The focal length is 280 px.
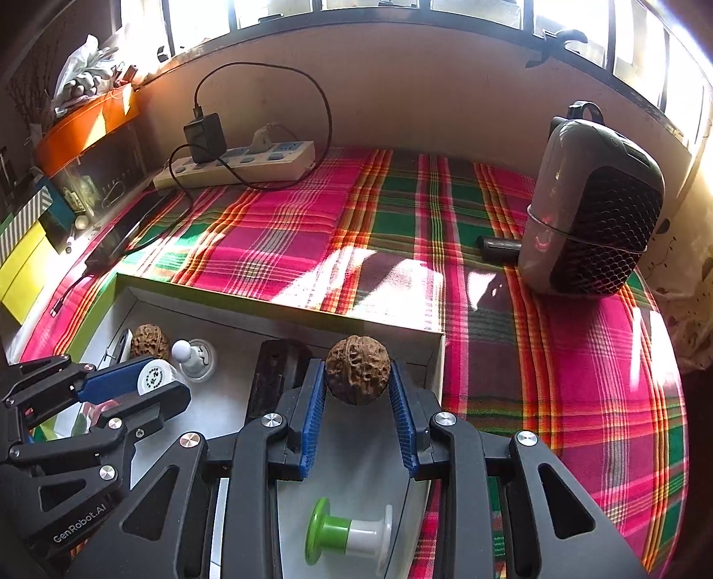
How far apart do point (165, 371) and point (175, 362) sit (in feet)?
0.108

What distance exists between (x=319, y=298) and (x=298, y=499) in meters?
0.123

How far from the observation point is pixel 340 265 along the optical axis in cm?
19.7

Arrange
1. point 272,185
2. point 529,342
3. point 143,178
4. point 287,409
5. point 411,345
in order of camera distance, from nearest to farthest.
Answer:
point 287,409, point 411,345, point 529,342, point 272,185, point 143,178

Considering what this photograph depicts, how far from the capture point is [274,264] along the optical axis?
20.1 centimetres

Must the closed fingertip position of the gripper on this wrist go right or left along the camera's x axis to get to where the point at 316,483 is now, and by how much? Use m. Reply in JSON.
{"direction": "left", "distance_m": 0.020}

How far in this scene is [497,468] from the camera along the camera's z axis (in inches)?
2.46

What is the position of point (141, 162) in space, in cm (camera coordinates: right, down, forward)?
(-43.1, -27.5, 37.4)

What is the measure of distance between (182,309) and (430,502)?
0.191 meters

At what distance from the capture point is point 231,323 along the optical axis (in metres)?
0.159

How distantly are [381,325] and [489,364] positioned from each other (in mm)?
77

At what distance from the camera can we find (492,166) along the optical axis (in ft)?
1.048

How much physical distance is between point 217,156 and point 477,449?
1.364 ft

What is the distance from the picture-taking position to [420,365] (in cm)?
14.4

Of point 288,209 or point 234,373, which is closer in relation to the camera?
point 234,373

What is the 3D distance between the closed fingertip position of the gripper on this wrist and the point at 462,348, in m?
0.068

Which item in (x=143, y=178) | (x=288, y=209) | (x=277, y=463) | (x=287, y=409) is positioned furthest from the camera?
(x=143, y=178)

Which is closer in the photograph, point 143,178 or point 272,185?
point 272,185

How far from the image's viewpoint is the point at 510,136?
28.5 cm

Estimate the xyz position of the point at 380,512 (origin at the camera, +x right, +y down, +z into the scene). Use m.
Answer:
(0.012, 0.099, 0.098)

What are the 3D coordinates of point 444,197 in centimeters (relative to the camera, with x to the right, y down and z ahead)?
(9.4, -10.6, 26.2)

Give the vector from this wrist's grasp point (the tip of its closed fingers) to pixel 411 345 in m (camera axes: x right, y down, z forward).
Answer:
(0.026, -0.014, 0.001)

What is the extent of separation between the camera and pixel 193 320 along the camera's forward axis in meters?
0.168

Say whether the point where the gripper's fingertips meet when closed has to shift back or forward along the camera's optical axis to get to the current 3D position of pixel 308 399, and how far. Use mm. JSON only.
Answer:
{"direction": "back", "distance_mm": 40}

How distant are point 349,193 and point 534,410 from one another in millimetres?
249

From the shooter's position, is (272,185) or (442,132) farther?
(442,132)

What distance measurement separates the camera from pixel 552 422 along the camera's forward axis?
117 mm
